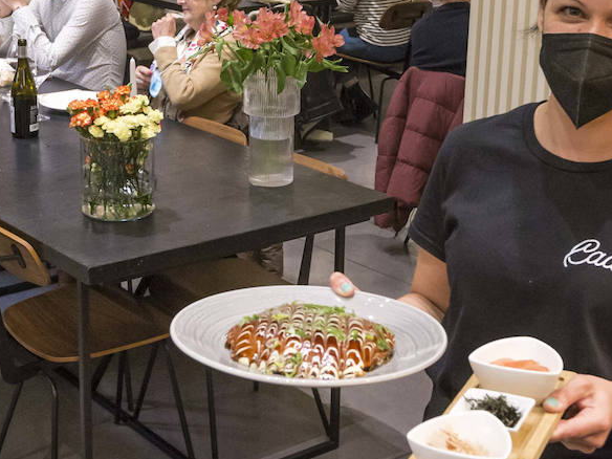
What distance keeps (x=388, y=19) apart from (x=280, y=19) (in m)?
3.52

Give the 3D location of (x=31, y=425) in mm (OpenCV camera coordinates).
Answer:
(-819, 585, 3528)

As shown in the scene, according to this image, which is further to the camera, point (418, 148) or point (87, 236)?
point (418, 148)

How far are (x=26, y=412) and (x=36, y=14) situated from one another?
6.02ft

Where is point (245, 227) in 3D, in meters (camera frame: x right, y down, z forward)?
(-0.15, 0.00, 2.91)

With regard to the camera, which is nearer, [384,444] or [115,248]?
[115,248]

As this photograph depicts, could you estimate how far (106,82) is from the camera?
15.3 feet

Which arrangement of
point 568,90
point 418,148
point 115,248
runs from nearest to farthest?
point 568,90 → point 115,248 → point 418,148

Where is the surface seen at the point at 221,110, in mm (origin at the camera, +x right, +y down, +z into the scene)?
(-292, -411, 4040)

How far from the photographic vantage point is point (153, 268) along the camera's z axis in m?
2.73

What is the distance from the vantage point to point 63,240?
2792 mm

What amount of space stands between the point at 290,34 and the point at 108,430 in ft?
4.40

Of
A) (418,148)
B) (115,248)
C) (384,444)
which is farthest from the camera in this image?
(418,148)

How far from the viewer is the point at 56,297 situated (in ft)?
10.8

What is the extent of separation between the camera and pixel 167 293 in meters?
3.43

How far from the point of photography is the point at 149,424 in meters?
3.58

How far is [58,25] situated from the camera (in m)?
4.68

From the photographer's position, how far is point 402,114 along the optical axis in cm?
460

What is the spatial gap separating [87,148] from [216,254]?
0.43m

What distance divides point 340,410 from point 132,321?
0.77 m

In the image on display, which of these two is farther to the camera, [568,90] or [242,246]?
[242,246]

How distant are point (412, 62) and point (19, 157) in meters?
1.78

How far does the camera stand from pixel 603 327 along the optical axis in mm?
1404
